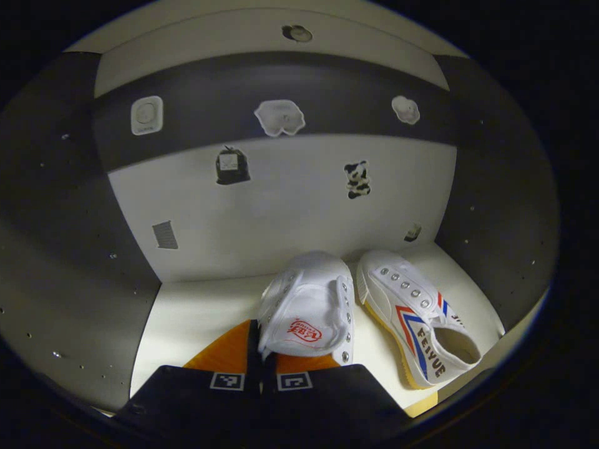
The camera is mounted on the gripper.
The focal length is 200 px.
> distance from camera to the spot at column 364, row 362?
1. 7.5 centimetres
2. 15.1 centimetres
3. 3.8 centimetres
2
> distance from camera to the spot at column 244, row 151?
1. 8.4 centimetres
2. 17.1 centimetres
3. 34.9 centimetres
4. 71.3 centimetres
2
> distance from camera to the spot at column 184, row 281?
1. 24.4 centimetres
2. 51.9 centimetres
1
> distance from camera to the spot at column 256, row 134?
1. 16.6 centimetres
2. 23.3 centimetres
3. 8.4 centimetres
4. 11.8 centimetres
1
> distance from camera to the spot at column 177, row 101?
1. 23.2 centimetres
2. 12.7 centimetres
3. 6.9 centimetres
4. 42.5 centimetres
2
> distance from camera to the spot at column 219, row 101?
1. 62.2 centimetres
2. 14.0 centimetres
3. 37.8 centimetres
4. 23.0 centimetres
2
